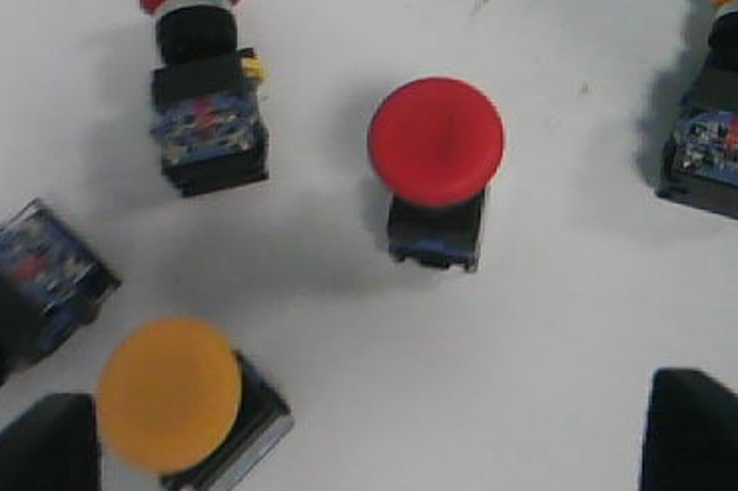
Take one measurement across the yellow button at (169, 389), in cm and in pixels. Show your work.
Physical size ~ 3.9 cm
Endpoints: (169, 318), (169, 472)
Size in the image = 472 - 318 = 154 px
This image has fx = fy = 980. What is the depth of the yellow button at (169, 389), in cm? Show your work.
Distance from the camera = focal length * physical size / size in the image = 980 * 3.9 / 154 = 24.8 cm
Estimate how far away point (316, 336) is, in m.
0.329
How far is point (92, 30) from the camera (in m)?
0.379
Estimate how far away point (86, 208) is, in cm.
35.2
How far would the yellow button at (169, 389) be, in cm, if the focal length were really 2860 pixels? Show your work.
Distance from the camera = focal length * physical size / size in the image = 2860 * 3.9 / 154 = 72.4 cm
